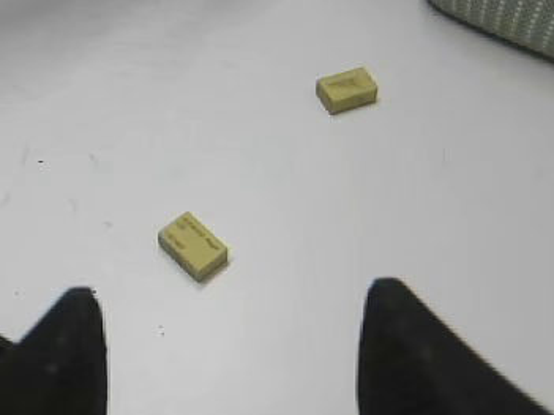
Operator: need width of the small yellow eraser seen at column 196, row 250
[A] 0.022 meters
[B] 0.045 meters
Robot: A
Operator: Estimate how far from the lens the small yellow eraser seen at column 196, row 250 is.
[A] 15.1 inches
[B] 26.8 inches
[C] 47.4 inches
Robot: A
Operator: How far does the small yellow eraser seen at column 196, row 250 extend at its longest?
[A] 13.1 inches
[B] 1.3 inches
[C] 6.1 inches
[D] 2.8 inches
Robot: B
